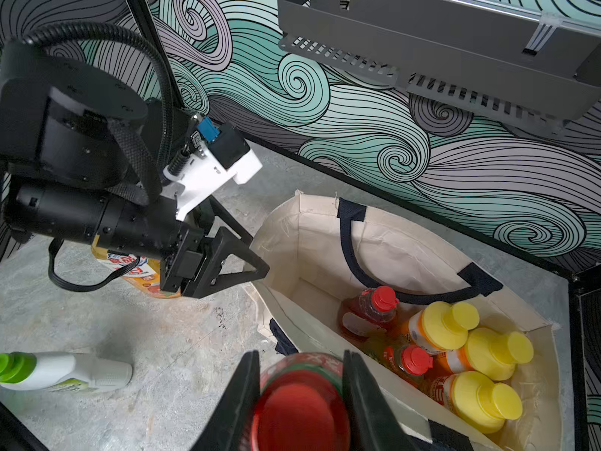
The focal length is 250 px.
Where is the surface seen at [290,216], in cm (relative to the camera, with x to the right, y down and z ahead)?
(-1.5, -1.3, 36.6)

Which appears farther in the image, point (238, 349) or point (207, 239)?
point (238, 349)

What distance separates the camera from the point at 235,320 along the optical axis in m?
0.51

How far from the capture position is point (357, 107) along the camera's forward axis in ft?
1.88

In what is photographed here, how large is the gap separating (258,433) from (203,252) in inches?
7.53

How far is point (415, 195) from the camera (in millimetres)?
662

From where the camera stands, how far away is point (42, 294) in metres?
0.51

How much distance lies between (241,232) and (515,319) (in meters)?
0.33

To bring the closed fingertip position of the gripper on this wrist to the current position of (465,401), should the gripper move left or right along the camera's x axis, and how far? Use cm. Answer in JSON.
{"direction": "right", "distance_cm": 17.5}

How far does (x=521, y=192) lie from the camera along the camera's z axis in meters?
0.53

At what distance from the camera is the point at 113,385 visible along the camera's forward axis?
41.5 cm

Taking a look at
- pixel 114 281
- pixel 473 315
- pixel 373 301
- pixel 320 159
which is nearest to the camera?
pixel 473 315

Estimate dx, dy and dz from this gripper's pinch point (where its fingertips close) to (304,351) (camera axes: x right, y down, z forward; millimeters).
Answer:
(4, 71, 166)

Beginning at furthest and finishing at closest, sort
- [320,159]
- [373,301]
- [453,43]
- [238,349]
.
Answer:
[320,159] > [238,349] > [453,43] > [373,301]

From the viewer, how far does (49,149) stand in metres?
0.16

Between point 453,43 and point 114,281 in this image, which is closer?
point 453,43

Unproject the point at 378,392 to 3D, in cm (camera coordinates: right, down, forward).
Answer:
(2.1, 4.1, 6.7)

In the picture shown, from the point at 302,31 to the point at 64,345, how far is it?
0.65 metres

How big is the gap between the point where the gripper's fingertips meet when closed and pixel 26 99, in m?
0.20

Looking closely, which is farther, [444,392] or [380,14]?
[380,14]

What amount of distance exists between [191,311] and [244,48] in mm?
569

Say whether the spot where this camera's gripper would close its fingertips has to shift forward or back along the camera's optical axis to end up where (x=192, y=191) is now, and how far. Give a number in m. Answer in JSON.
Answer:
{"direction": "forward", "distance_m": 0.139}

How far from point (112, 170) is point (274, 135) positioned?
60.4 cm

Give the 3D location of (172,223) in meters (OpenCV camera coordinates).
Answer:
(-0.116, -0.002, 0.230)

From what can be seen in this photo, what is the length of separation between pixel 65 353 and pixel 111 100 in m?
0.35

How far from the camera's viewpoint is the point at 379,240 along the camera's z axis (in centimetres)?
37.5

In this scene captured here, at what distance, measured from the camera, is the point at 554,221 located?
53.5 cm
